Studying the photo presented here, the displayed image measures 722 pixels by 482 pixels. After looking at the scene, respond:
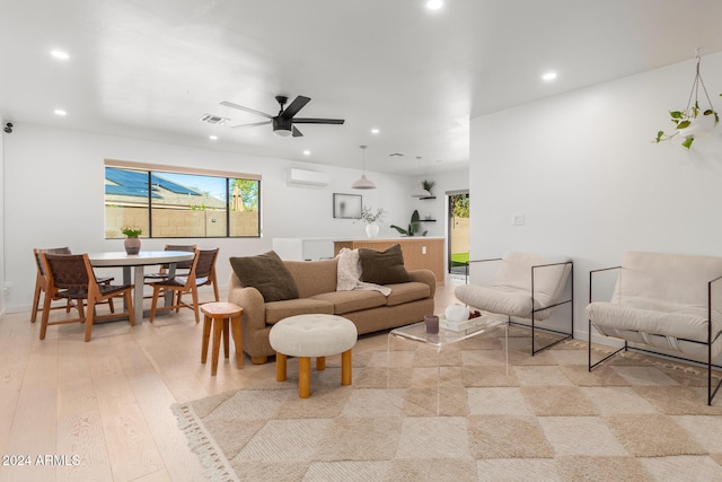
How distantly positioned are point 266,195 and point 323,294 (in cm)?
380

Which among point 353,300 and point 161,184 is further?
point 161,184

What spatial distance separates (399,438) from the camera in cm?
189

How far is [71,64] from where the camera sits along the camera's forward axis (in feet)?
10.3

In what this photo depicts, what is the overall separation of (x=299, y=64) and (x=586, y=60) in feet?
7.77

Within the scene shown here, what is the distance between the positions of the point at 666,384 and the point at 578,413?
3.12ft

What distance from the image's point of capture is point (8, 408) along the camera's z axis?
220 cm

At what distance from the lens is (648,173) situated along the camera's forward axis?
326cm

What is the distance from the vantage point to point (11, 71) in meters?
3.28

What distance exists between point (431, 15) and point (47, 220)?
541 cm

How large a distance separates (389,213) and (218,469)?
7.68m

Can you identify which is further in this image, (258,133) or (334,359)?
(258,133)

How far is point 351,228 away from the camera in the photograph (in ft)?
27.5

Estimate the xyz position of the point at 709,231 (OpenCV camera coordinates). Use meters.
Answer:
(2.74, -0.07, 2.95)

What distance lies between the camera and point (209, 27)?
8.54 feet

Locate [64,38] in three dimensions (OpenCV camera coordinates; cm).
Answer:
(-216, -147, 273)

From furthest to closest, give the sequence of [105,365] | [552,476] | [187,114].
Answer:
[187,114] > [105,365] > [552,476]

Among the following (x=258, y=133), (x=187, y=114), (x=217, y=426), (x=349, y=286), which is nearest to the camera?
(x=217, y=426)

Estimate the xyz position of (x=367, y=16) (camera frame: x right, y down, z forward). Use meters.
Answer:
(0.04, -1.49, 2.48)

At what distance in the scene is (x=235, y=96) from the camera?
3.91m

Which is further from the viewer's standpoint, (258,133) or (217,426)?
(258,133)

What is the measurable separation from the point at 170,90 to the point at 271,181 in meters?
3.31

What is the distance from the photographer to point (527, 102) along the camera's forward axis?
13.3 feet
